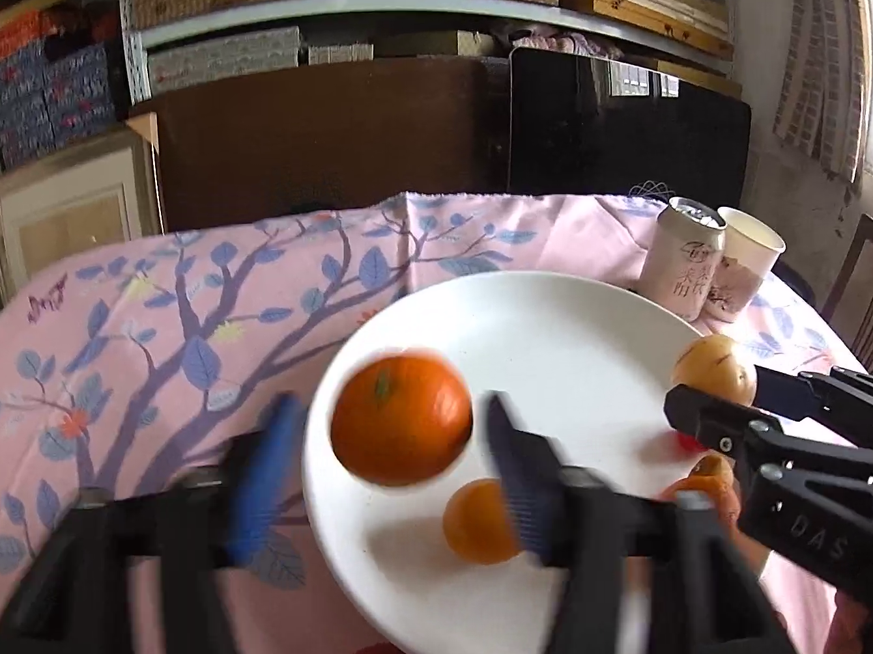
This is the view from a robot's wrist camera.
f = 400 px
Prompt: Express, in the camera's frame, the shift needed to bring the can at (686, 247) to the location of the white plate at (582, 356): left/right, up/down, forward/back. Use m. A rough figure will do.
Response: 0.09 metres to the left, 0.08 metres down and 0.00 metres forward.

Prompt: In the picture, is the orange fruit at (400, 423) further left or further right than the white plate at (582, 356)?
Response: Left.

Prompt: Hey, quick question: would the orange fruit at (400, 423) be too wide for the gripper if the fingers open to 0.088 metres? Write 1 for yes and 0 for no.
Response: 0

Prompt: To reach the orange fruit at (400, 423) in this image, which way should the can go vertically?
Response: Down.

